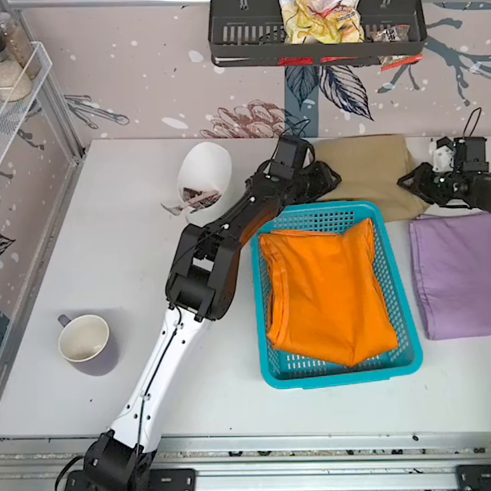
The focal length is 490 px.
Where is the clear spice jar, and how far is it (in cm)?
(21, 45), 87.1 cm
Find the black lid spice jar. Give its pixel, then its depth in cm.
(8, 82), 84.4 cm
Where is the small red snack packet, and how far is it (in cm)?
(411, 59), 92.1 cm
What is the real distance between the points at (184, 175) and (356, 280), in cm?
41.0
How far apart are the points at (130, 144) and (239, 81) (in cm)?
33.0
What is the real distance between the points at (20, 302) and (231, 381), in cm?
49.7
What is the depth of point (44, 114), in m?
1.145
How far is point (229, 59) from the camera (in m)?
0.930
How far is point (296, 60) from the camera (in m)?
0.910
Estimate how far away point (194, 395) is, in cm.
86.0
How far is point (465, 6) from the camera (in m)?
1.021
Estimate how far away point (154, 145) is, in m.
1.250
